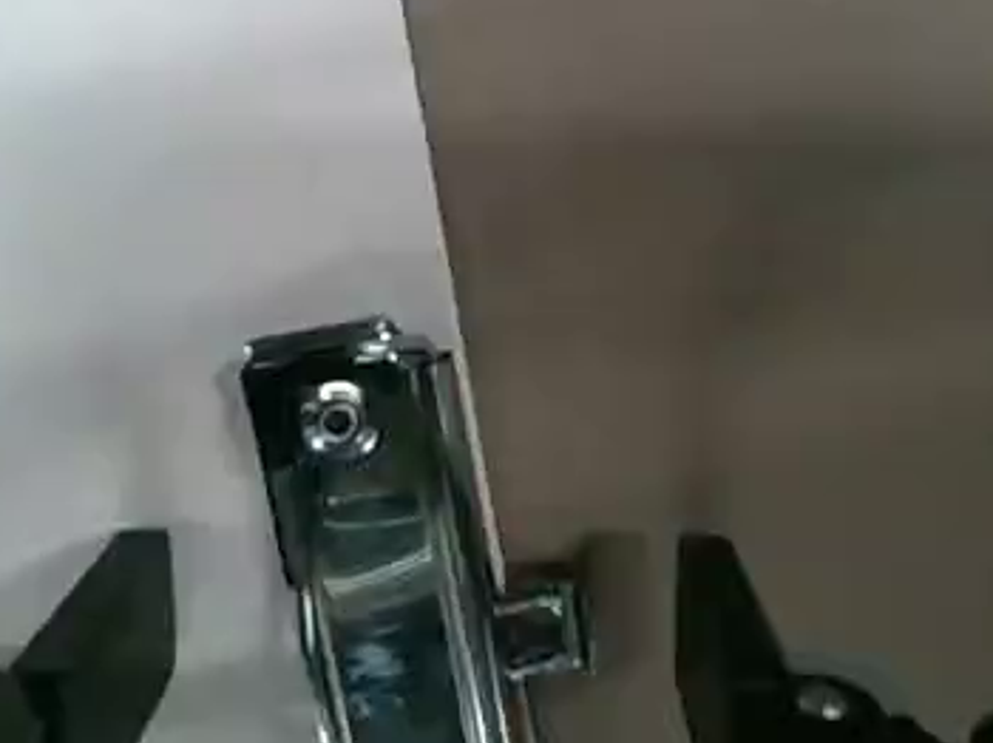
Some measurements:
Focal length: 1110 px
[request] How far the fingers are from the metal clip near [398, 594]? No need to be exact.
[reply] about 1 centimetre
